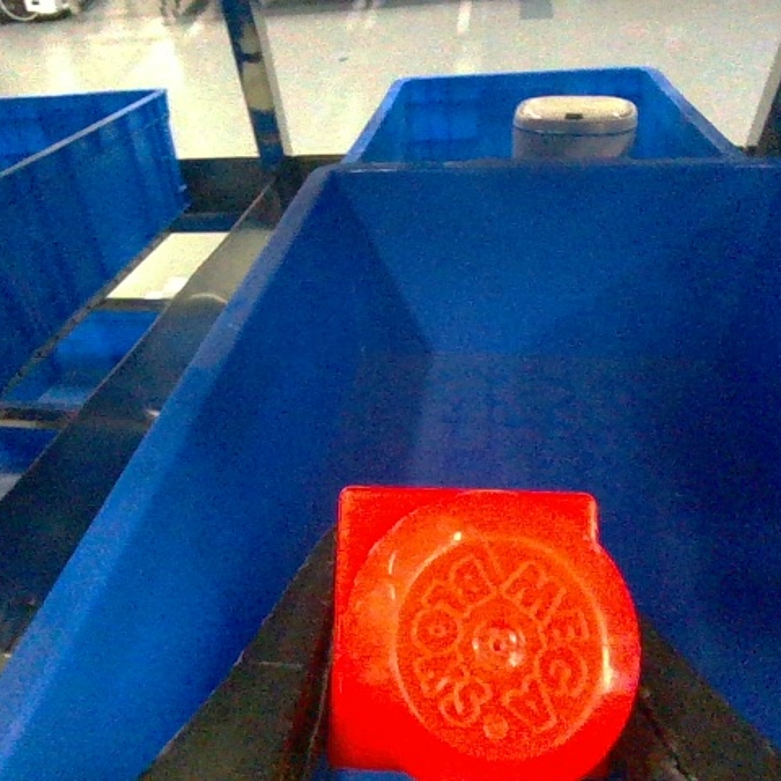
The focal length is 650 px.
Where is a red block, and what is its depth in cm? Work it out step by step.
Location: (480, 627)
Edges: (334, 632), (640, 639)
Size in pixels = sqrt((640 - 334)^2 + (639 - 632)^2) = 306 px
Physical size: about 3.1 cm
Depth = focal length * physical size / size in pixels = 650 * 3.1 / 306 = 6.6 cm
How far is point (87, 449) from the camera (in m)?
0.494
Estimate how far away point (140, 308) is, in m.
0.841
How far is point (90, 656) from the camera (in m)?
0.208
